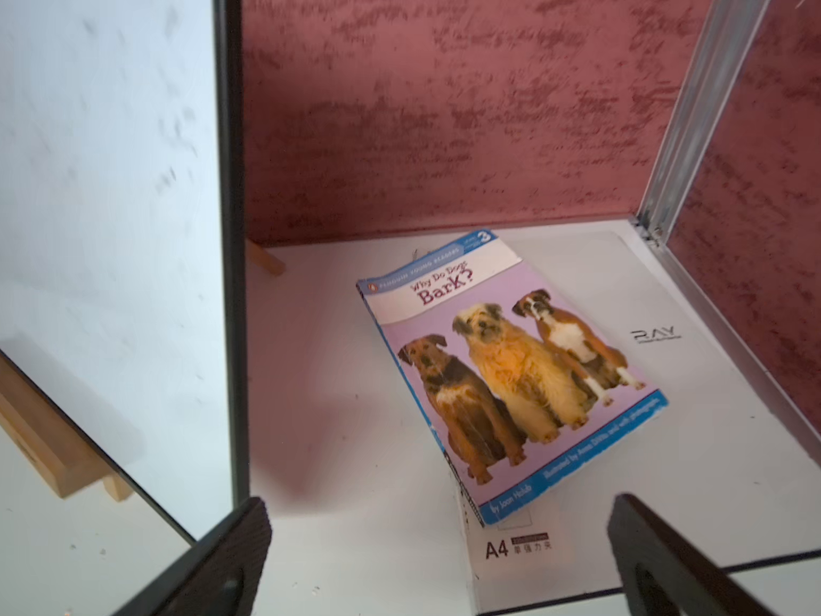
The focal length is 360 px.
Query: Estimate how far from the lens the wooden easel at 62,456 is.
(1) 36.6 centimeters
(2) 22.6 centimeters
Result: (2) 22.6 centimeters
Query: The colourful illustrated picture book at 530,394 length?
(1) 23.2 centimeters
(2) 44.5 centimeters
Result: (1) 23.2 centimeters
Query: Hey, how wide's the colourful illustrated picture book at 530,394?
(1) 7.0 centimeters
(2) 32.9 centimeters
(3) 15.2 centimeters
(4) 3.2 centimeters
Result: (3) 15.2 centimeters
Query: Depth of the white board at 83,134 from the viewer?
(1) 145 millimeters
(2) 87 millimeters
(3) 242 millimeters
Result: (1) 145 millimeters
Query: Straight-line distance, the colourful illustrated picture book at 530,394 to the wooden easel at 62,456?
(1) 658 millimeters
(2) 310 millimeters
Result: (2) 310 millimeters
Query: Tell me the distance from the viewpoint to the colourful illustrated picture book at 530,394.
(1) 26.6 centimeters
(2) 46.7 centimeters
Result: (1) 26.6 centimeters
